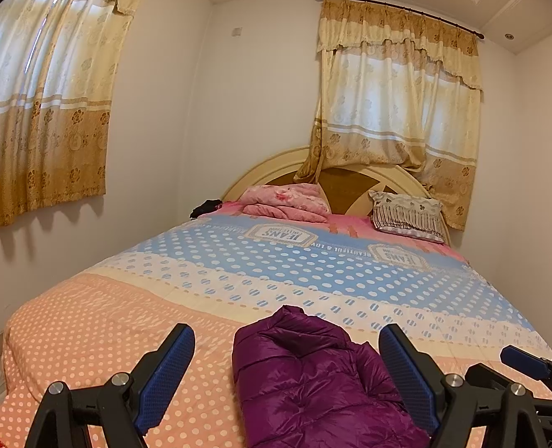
The distance between the camera and point [399, 152] comes out to 1.8 meters.
Measured point to point, point [502, 188] and point [399, 152] are 1.1 meters apart.
Point [464, 152] appears at a camera distance of 1.7 meters.
